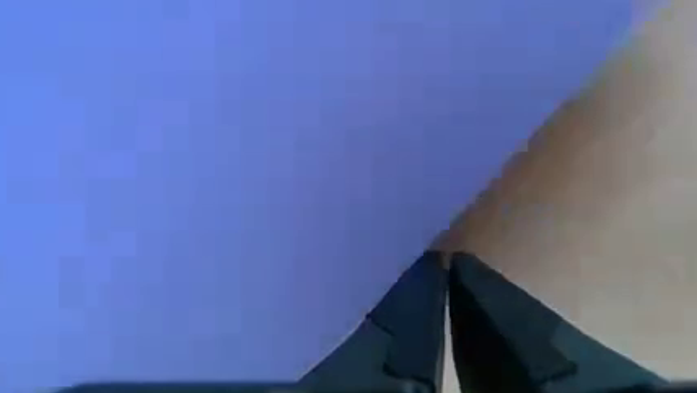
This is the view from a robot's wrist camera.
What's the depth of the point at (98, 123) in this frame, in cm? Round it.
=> 13
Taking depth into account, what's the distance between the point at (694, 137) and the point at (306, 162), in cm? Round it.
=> 8
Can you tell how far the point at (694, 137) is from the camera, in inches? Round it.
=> 4
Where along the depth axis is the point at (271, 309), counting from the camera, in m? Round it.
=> 0.13
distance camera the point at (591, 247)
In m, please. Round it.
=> 0.11
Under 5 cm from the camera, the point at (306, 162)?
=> No.
